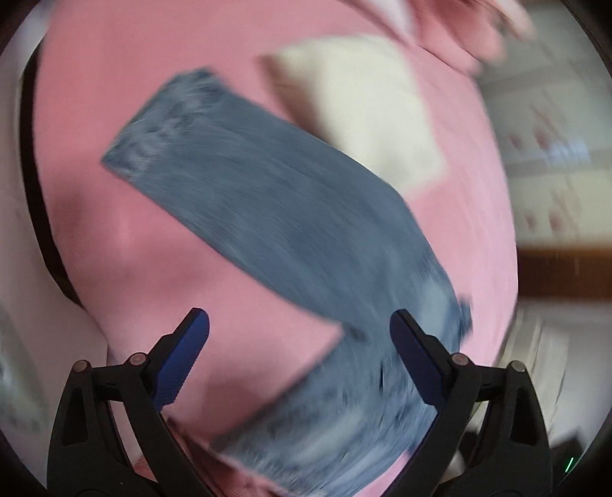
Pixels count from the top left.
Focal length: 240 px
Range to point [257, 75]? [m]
0.294 meters.
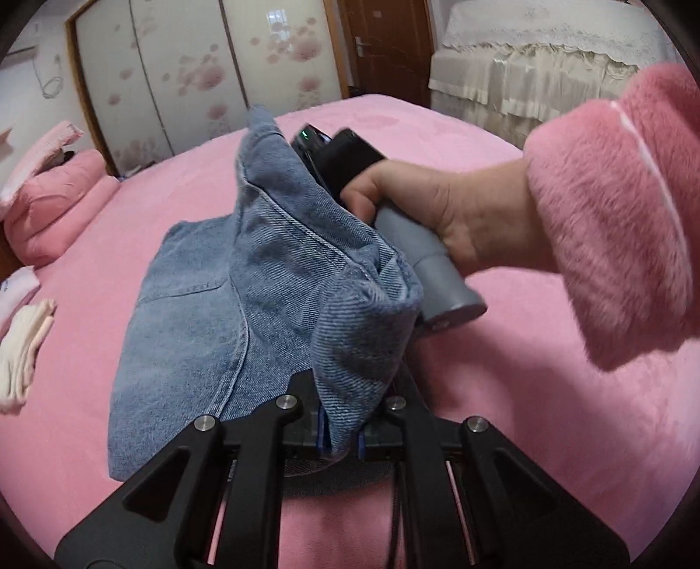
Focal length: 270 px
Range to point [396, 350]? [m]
0.075 meters.
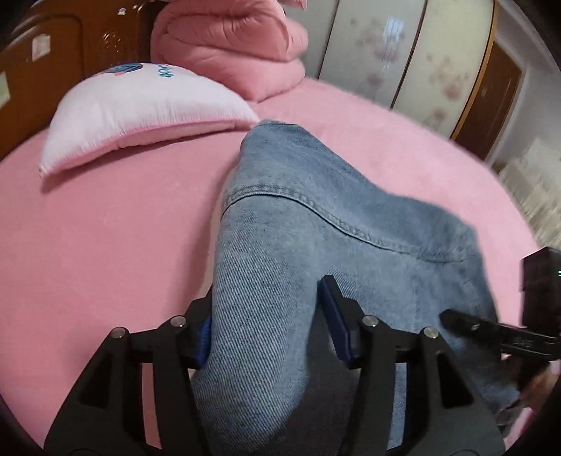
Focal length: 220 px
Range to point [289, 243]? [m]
0.103 meters.
